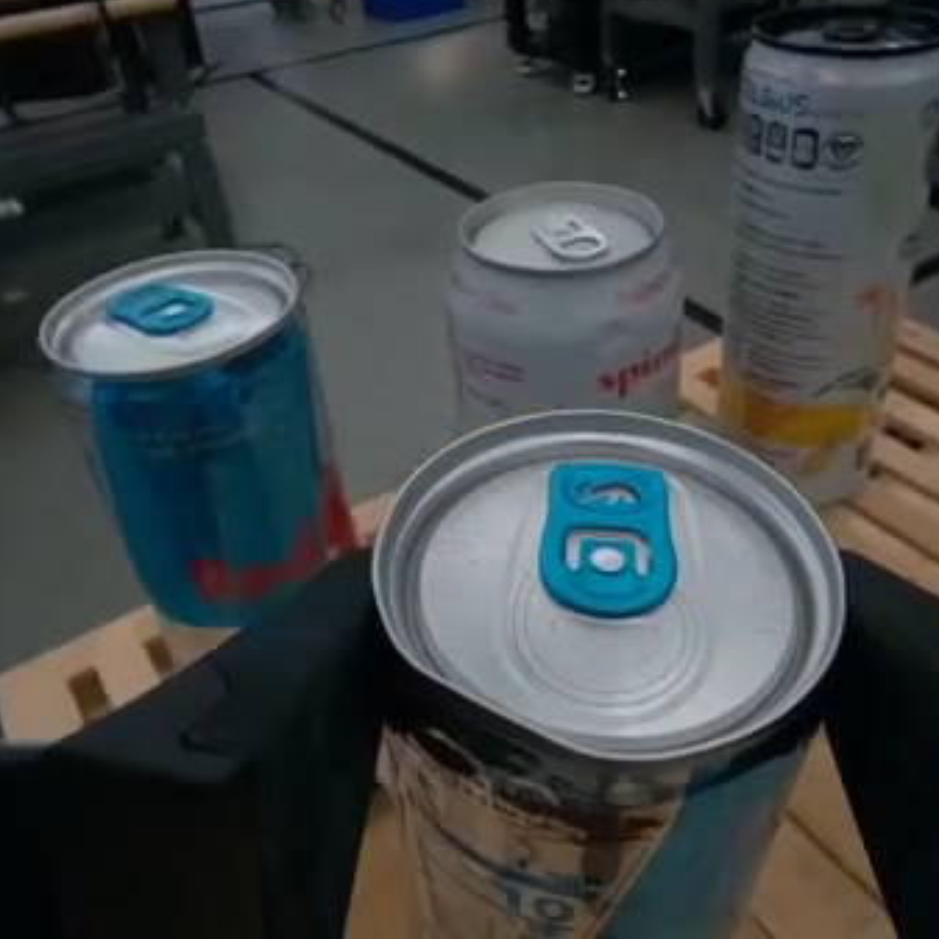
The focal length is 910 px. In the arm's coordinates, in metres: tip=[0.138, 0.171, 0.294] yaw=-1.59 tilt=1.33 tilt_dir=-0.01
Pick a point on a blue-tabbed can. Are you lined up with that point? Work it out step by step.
Blue-tabbed can: at (608, 592)
Spot straight below the gripper: (618, 603)
Error right in the picture ~ -0.002 m
Error up in the picture ~ -0.014 m
Picture right, in the arm's axes = (cos(yaw), sin(yaw)) = (cos(-1.59), sin(-1.59)) = (-0.019, -1.000)
Picture up, in the arm's axes = (-sin(yaw), cos(yaw)) = (1.000, -0.019)
Move = error right * picture right + error up * picture up = -0.002 * (-0.019, -1.000) + (-0.014) * (1.000, -0.019) = (-0.014, 0.002) m
Goal = tip + move = (0.138, 0.171) + (-0.014, 0.002) = (0.124, 0.173) m
Distance to move = sqrt((-0.014)**2 + 0.002**2) = 0.014 m
Lined up (within 0.02 m)? 0.014 < 0.02, so yes
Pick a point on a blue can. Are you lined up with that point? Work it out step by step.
Blue can: at (196, 438)
Spot straight below the gripper: (618, 603)
Error right in the picture ~ -0.076 m
Error up in the picture ~ 0.065 m
Picture right, in the arm's axes = (cos(yaw), sin(yaw)) = (cos(-1.59), sin(-1.59)) = (-0.019, -1.000)
Picture up, in the arm's axes = (-sin(yaw), cos(yaw)) = (1.000, -0.019)
Move = error right * picture right + error up * picture up = -0.076 * (-0.019, -1.000) + 0.065 * (1.000, -0.019) = (0.066, 0.075) m
Goal = tip + move = (0.138, 0.171) + (0.066, 0.075) = (0.204, 0.246) m
Distance to move = sqrt(0.066**2 + 0.075**2) = 0.100 m
Lined up (within 0.02 m)? 0.100 >= 0.02, so no
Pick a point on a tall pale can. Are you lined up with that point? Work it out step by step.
Tall pale can: at (837, 215)
Spot straight below the gripper: (618, 603)
Error right in the picture ~ 0.073 m
Error up in the picture ~ 0.162 m
Picture right, in the arm's axes = (cos(yaw), sin(yaw)) = (cos(-1.59), sin(-1.59)) = (-0.019, -1.000)
Picture up, in the arm's axes = (-sin(yaw), cos(yaw)) = (1.000, -0.019)
Move = error right * picture right + error up * picture up = 0.073 * (-0.019, -1.000) + 0.162 * (1.000, -0.019) = (0.161, -0.076) m
Goal = tip + move = (0.138, 0.171) + (0.161, -0.076) = (0.299, 0.095) m
Distance to move = sqrt(0.161**2 + (-0.076)**2) = 0.178 m
Lined up (within 0.02 m)? 0.178 >= 0.02, so no
